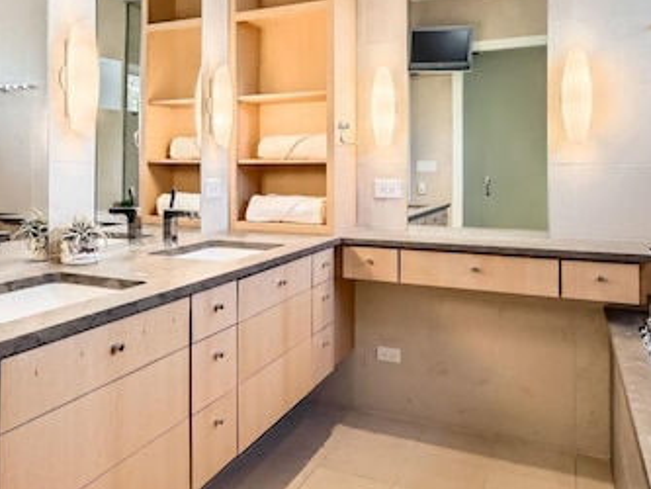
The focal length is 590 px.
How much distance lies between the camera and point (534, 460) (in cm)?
283

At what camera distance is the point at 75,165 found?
2104 millimetres

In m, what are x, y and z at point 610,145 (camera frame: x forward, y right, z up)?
(2.72, 1.25, 0.45)

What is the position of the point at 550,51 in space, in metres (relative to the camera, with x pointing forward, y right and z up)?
(2.78, 1.03, 0.90)

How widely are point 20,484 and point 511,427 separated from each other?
2.40 meters

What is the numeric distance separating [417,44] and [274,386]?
6.20ft

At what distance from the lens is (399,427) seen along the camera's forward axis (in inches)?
122

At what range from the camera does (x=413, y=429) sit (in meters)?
3.08

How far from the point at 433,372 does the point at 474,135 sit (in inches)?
48.3

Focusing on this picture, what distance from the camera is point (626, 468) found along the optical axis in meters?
2.06

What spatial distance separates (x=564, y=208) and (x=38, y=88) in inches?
91.0

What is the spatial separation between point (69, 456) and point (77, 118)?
1273mm

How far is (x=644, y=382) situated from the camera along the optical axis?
6.34 feet

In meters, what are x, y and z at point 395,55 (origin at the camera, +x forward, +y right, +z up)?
(3.07, 0.36, 1.00)

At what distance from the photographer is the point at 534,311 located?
2941 millimetres

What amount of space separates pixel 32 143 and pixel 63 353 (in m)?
0.99

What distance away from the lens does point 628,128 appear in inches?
106

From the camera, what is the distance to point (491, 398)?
9.95ft

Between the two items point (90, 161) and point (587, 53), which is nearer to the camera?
point (90, 161)

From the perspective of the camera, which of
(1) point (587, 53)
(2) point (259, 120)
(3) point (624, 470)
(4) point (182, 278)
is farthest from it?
(2) point (259, 120)

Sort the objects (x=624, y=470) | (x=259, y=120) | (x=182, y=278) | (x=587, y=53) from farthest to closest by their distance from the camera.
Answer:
(x=259, y=120) → (x=587, y=53) → (x=624, y=470) → (x=182, y=278)

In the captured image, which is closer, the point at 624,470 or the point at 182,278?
the point at 182,278

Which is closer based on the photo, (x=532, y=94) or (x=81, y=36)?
(x=81, y=36)
